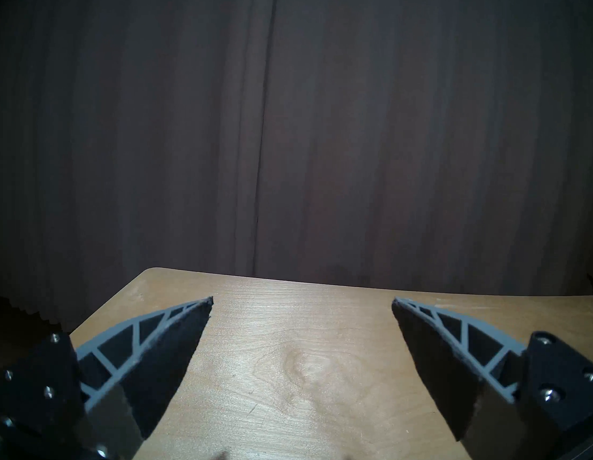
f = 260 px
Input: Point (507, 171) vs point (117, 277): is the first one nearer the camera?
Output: yes
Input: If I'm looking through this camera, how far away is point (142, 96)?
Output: 0.849 metres
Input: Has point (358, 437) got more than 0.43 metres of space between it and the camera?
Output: no
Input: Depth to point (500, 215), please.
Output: 0.919 metres
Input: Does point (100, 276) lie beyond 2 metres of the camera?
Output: no
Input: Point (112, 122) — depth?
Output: 0.877 metres
